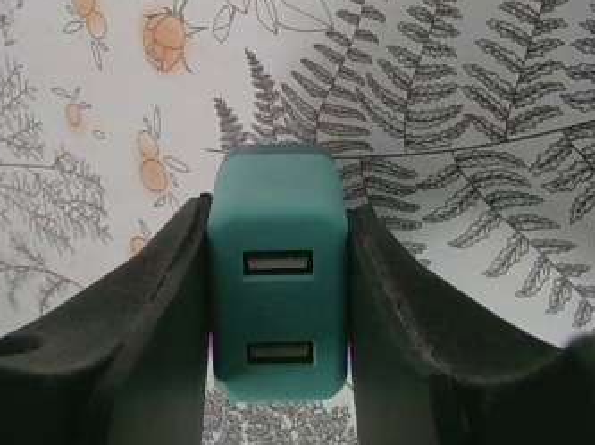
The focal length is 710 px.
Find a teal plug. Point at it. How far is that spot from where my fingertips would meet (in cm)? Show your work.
Where the fingertips would meet: at (281, 220), depth ≈ 14.9 cm
Teal plug: at (279, 240), depth ≈ 12.4 cm
Forward = object depth − fingertip depth = 12.4 − 14.9 = -2.5 cm
Right of the fingertips ≈ 0.0 cm
Down from the fingertips ≈ 0.0 cm
Distance = √(forward² + right² + down²) = √((-2.5)² + 0.0² + 0.0²) = 2.5 cm
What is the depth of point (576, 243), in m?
0.140
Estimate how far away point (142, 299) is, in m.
0.092
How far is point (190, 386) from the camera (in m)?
0.105
